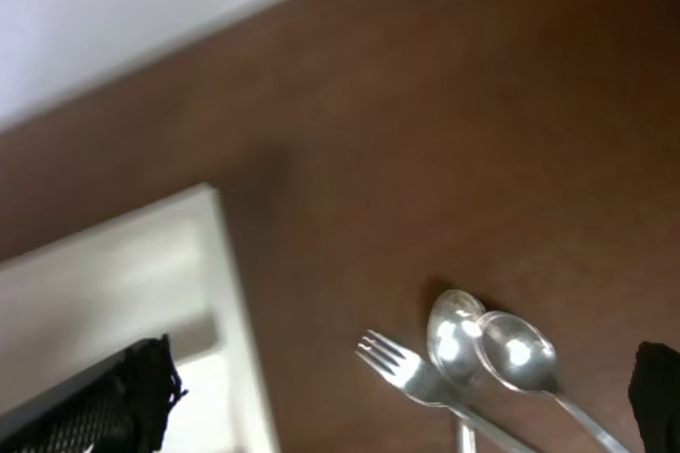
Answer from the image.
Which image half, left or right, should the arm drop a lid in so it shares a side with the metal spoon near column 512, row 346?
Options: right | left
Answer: right
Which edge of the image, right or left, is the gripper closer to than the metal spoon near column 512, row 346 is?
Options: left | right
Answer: left
